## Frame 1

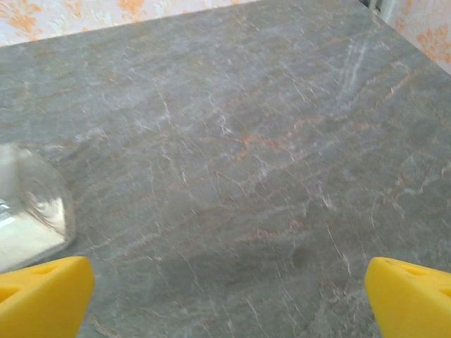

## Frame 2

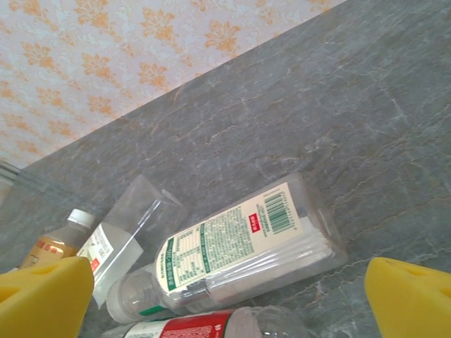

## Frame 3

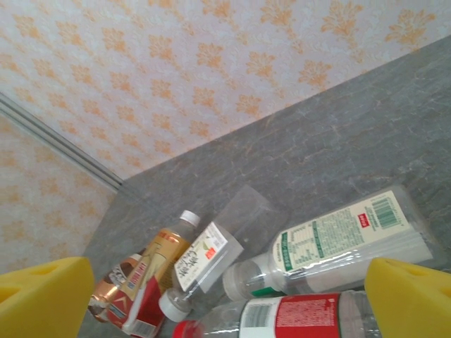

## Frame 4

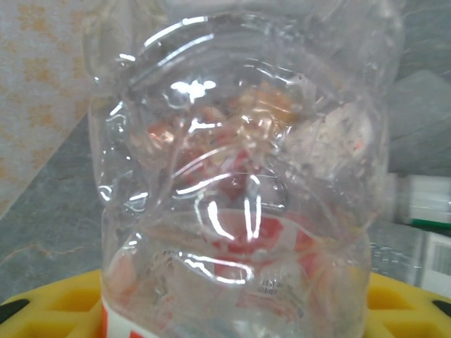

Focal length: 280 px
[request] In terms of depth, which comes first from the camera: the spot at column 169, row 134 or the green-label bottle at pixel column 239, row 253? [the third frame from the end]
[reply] the green-label bottle at pixel column 239, row 253
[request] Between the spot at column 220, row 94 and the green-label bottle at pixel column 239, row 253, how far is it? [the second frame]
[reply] approximately 10.8 inches
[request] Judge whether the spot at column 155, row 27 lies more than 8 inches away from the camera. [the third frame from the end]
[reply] yes
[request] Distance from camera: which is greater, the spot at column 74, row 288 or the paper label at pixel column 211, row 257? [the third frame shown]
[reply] the paper label at pixel column 211, row 257
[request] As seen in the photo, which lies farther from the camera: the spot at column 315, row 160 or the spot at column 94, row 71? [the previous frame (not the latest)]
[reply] the spot at column 94, row 71
